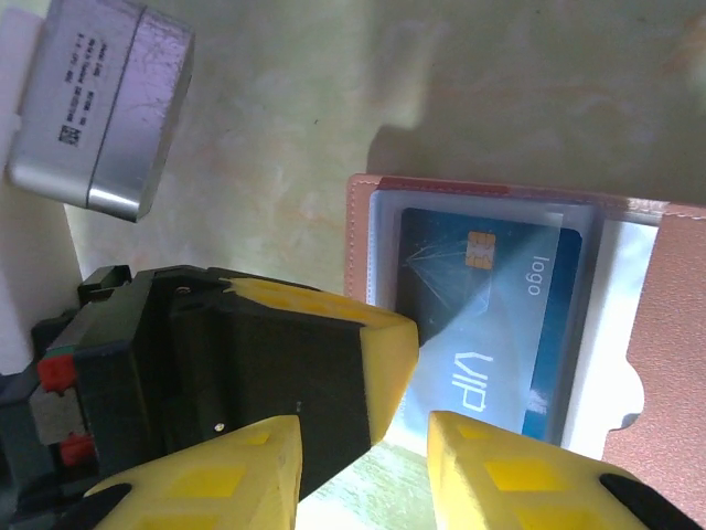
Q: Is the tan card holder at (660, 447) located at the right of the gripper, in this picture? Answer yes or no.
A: yes
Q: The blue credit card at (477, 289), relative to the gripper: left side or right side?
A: right
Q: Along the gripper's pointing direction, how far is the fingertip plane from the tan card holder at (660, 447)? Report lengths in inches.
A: 0.7
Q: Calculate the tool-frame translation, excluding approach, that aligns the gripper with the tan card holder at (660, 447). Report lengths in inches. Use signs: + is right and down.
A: (3.3, 0.9)
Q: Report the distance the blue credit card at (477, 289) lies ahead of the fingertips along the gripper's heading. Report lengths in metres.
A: 0.048
